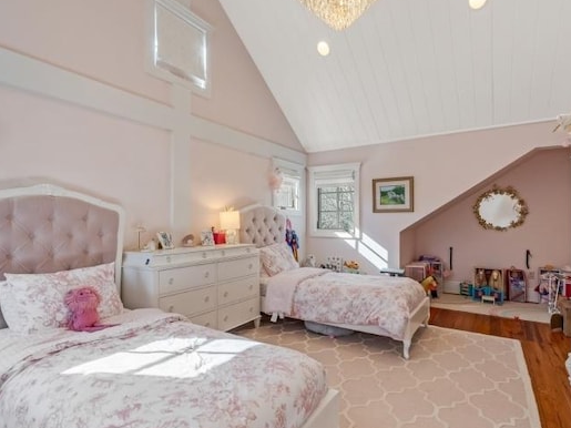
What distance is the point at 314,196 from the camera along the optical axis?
5.89m

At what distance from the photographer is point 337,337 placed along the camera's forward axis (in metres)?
3.67

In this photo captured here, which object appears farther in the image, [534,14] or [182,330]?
[534,14]

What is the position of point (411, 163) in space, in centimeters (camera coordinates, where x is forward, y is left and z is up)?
(511, -189, 76)

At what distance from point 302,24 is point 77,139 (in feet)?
9.55

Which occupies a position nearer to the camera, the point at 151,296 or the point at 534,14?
the point at 151,296

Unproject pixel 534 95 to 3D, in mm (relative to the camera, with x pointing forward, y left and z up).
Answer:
(4104, -2951, 1399)

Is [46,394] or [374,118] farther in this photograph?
[374,118]

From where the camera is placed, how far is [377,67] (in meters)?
4.28

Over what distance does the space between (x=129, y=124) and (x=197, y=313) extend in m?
1.88

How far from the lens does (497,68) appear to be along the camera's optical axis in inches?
156

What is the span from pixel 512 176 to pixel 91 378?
645 centimetres

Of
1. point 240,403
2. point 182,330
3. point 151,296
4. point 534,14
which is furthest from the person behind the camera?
point 534,14

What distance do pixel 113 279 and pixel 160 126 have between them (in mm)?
1599

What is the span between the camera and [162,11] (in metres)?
3.40

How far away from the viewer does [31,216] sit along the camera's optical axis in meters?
2.28

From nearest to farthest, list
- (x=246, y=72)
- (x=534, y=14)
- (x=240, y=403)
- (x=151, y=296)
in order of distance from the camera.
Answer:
1. (x=240, y=403)
2. (x=151, y=296)
3. (x=534, y=14)
4. (x=246, y=72)

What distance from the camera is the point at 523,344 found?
362 cm

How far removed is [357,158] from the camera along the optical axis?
18.1 ft

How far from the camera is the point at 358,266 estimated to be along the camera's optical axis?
543 centimetres

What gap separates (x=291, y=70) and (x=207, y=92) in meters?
1.38

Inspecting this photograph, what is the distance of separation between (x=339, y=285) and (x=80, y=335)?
8.18 feet

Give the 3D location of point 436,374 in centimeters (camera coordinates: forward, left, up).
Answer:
(285, -127, -136)
